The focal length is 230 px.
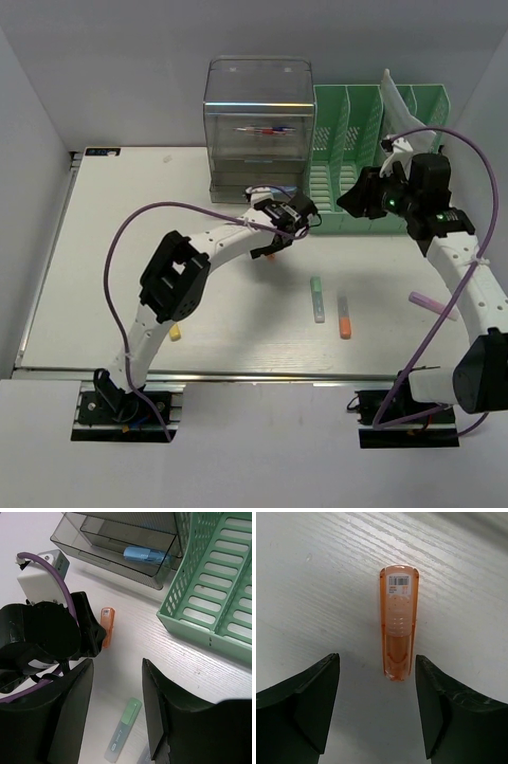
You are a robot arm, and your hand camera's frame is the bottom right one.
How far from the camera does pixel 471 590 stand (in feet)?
0.56

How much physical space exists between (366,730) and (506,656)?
0.426 ft

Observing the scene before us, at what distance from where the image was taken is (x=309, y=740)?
3.68 inches

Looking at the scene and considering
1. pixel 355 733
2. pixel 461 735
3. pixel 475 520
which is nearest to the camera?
pixel 461 735

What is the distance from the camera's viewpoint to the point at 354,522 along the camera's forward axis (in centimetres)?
16.0

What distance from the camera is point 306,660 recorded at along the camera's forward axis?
0.18m

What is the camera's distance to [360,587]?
170mm

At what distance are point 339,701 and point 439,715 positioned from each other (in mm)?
128

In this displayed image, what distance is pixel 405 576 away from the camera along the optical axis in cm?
15.5

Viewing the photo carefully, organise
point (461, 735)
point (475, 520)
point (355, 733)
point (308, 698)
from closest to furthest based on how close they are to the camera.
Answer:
point (461, 735)
point (308, 698)
point (475, 520)
point (355, 733)

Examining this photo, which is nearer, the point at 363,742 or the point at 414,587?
the point at 414,587

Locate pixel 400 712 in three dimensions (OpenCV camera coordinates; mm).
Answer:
(15, 62, 194)

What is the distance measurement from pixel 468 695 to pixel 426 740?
0.134ft

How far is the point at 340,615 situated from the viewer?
175 mm

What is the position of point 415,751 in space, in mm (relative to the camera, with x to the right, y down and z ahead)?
(29, 99, 203)

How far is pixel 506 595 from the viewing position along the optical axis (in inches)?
6.71

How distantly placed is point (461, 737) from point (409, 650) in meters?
0.11

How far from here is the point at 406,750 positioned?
0.20 meters

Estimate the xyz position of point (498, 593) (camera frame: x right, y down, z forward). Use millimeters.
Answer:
(87, -33, 170)

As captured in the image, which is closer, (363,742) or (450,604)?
(450,604)

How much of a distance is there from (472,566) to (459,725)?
138 mm

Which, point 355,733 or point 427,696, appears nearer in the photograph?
point 427,696

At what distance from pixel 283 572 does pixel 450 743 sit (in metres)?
0.16
